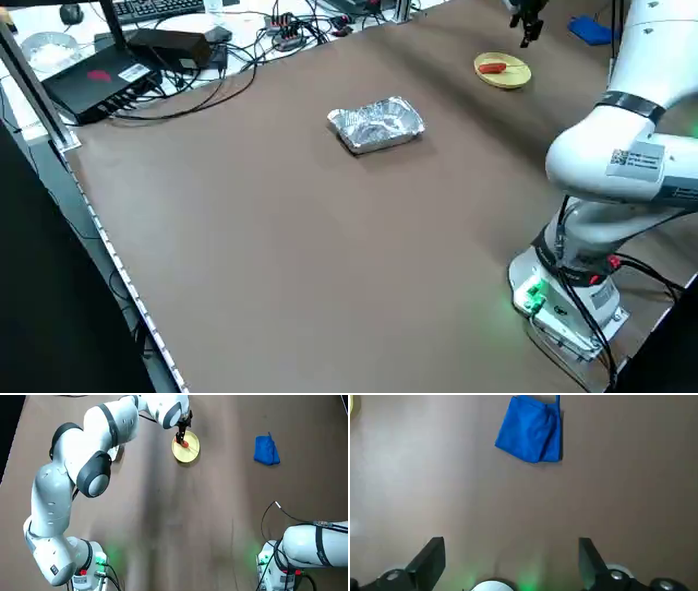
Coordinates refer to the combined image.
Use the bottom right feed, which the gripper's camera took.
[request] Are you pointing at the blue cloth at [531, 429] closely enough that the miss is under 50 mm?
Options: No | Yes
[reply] No
